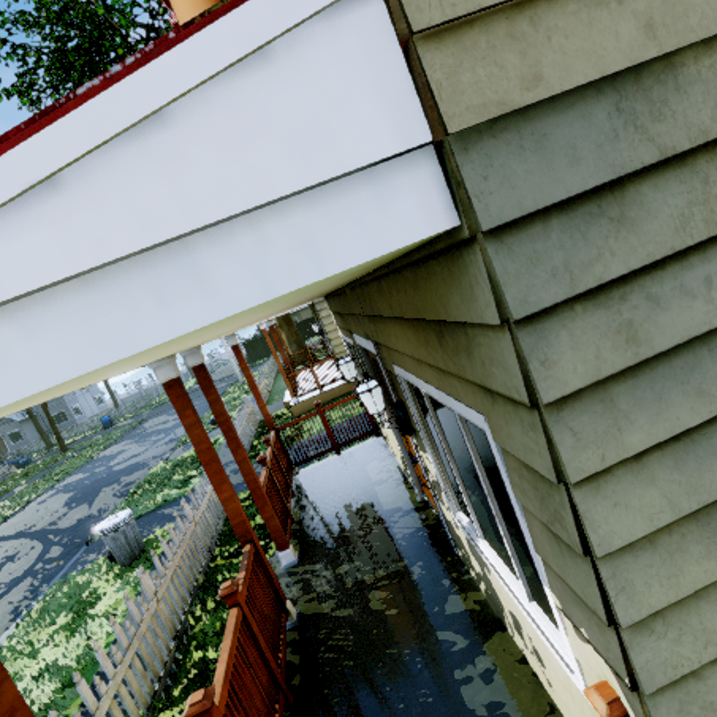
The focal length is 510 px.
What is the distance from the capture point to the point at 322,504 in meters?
7.45

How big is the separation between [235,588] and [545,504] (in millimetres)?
2795

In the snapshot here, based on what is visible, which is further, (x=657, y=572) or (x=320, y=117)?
(x=657, y=572)

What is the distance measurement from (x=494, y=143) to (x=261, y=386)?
2230 cm

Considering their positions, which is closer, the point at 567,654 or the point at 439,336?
the point at 439,336

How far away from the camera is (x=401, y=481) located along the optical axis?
7.05 metres

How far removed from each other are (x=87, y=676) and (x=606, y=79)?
323 inches

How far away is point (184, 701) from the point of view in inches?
196

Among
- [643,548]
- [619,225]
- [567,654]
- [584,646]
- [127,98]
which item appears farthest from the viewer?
[567,654]

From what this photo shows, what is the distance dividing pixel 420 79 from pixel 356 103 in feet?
0.57

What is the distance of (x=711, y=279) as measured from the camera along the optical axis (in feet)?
4.60

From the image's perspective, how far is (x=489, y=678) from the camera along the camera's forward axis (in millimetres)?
3316

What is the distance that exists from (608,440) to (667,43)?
3.54ft

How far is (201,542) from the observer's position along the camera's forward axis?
27.2 ft

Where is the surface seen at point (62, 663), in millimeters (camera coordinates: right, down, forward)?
(-4070, 4239, 7163)

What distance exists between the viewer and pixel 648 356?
139cm

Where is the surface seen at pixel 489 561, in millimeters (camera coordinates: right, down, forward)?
(871, 1335, 3255)

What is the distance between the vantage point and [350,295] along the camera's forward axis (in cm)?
485

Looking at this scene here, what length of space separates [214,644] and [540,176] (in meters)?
6.27

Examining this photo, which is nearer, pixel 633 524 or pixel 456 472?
pixel 633 524

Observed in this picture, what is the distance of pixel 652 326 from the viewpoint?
1392 millimetres

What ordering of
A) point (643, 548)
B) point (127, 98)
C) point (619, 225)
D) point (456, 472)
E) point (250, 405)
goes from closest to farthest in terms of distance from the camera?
1. point (127, 98)
2. point (619, 225)
3. point (643, 548)
4. point (456, 472)
5. point (250, 405)

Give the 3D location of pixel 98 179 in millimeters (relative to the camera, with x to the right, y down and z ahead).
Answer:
(-597, -413, 1221)
